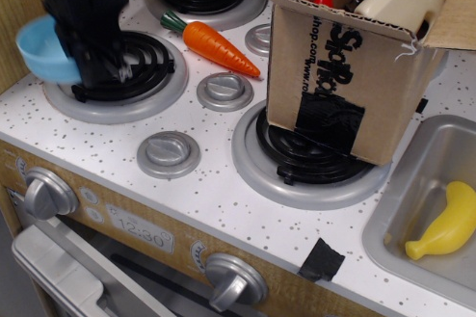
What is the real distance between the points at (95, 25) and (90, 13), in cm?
1.0
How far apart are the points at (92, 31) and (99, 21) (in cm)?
1.0
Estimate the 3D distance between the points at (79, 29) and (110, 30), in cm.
2.1
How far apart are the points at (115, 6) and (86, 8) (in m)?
0.03
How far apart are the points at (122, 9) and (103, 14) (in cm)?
1.5
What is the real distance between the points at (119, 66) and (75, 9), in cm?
4.8
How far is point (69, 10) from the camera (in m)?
0.39
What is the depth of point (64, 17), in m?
0.41
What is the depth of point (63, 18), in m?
0.41
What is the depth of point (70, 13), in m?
0.40
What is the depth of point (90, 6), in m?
0.40
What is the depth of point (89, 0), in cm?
39.8
